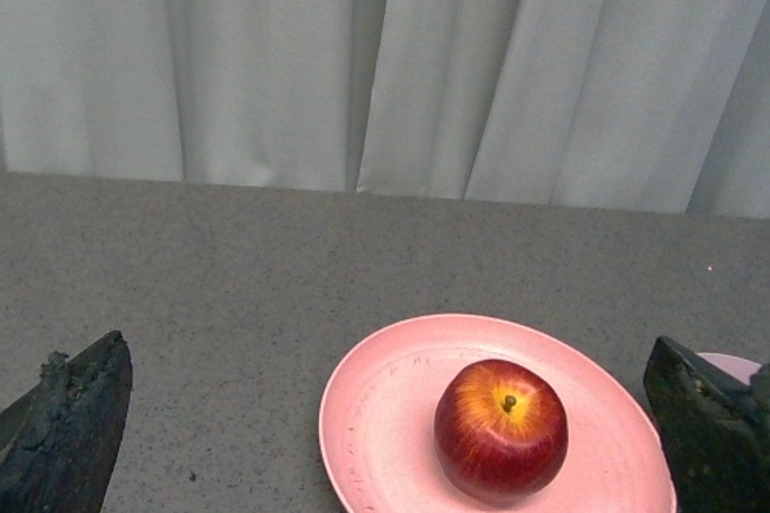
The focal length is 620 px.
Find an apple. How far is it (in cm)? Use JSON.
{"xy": [501, 419], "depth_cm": 35.1}
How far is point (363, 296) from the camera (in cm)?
55.5
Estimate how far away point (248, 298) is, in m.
0.542
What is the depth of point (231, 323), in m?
0.514
